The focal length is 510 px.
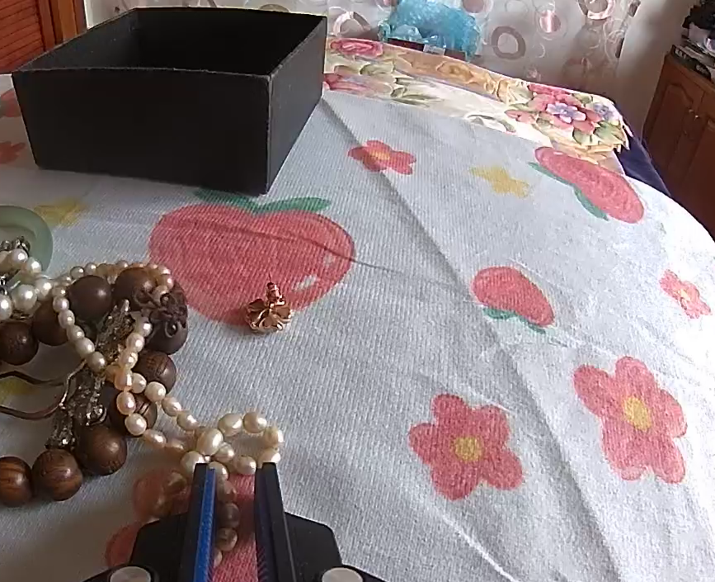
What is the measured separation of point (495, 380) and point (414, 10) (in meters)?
1.997

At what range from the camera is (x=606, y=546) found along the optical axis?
0.125 meters

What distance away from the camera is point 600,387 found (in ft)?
0.558

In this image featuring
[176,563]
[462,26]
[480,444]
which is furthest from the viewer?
[462,26]

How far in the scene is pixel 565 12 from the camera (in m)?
1.660

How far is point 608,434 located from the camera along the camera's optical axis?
0.510 feet

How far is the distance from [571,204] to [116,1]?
7.589 feet

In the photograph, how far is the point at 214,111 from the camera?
19.2 cm

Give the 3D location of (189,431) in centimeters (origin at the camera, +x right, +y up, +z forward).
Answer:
(-4.3, -3.7, 12.4)

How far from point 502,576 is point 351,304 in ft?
0.334

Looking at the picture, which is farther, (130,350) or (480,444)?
(480,444)

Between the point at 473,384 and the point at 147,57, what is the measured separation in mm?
283

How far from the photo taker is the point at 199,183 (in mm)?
217

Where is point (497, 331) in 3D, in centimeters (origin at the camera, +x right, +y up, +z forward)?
(5.2, -1.3, 18.1)

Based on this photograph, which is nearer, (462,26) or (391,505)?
(391,505)

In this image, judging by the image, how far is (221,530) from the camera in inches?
4.22

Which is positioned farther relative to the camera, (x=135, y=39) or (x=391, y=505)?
(x=135, y=39)

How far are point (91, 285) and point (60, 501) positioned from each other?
0.204 feet

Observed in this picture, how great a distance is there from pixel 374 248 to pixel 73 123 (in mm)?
147

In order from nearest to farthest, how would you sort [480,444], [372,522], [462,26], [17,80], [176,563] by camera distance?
[176,563]
[372,522]
[480,444]
[17,80]
[462,26]

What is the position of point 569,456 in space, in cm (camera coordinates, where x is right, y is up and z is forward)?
(7.0, -4.9, 14.7)

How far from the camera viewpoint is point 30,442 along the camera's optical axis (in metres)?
0.116

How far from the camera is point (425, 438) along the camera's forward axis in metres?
0.143
